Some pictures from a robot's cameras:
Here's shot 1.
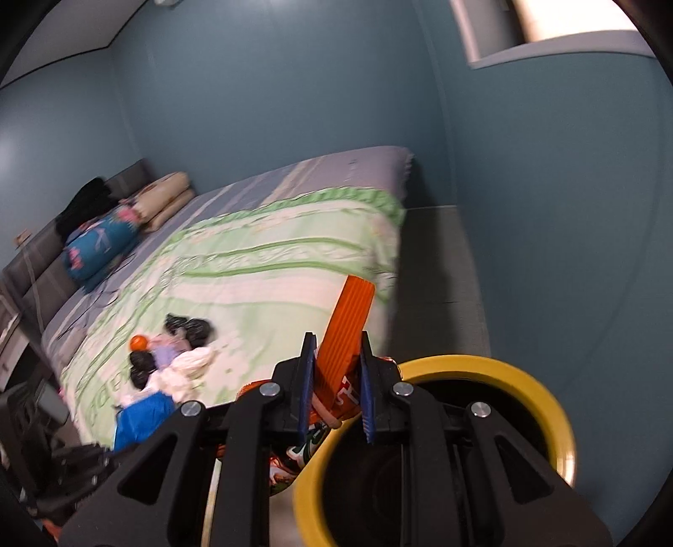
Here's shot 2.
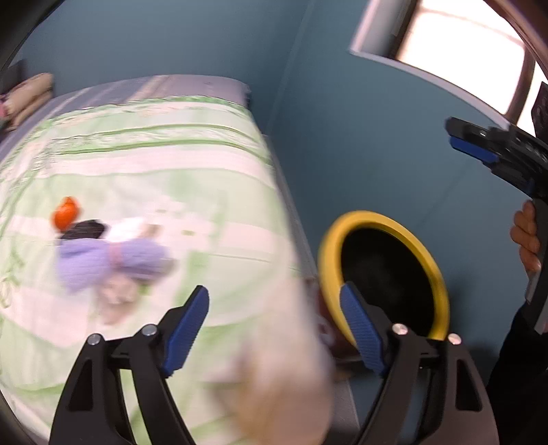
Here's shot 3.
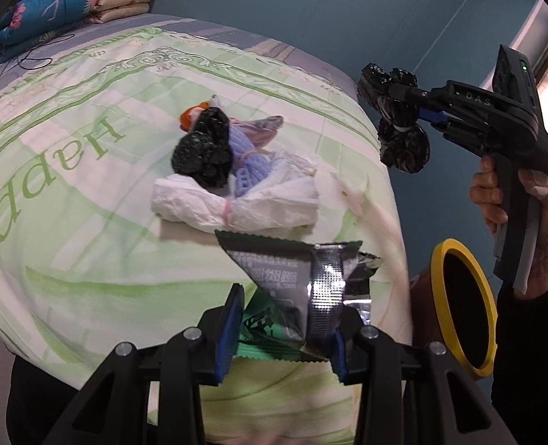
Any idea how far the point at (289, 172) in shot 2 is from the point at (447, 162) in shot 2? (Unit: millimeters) Approx. 967 mm.
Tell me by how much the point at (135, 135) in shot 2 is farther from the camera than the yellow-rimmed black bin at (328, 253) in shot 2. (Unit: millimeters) Approx. 117 mm.
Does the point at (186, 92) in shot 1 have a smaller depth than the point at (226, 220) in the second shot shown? No.
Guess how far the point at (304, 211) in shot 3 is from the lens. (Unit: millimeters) Approx. 198 mm.
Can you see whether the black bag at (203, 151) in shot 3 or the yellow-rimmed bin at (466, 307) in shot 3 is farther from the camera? The yellow-rimmed bin.
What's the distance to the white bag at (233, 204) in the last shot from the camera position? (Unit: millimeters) Approx. 180 mm.
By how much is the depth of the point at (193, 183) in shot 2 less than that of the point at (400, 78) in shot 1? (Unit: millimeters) 828 mm.
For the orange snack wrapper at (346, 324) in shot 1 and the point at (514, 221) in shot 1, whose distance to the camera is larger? The point at (514, 221) in shot 1.
